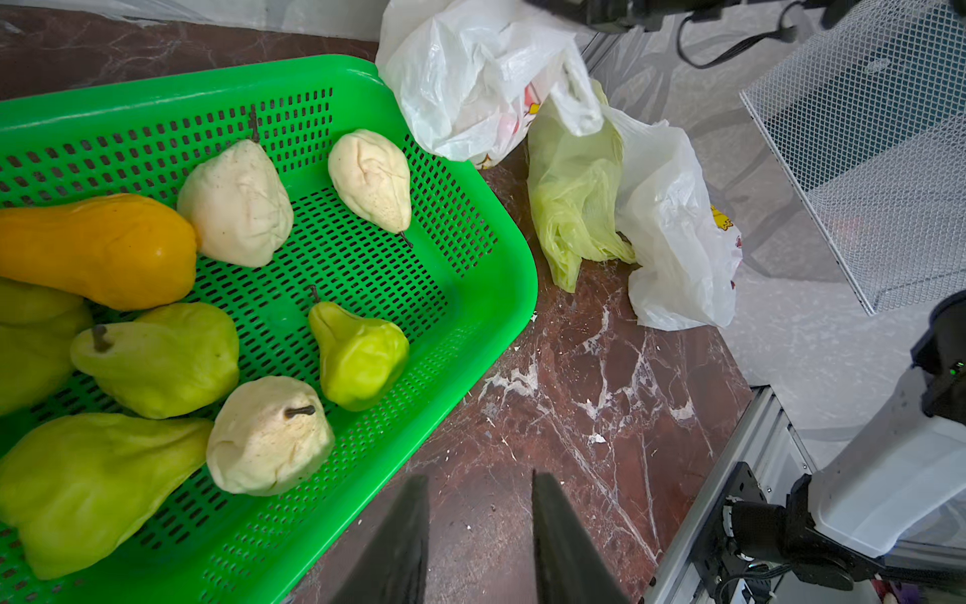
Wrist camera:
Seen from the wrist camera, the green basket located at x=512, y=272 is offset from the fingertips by three centimetres right.
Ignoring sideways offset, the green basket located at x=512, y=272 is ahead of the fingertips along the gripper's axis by twenty-three centimetres.
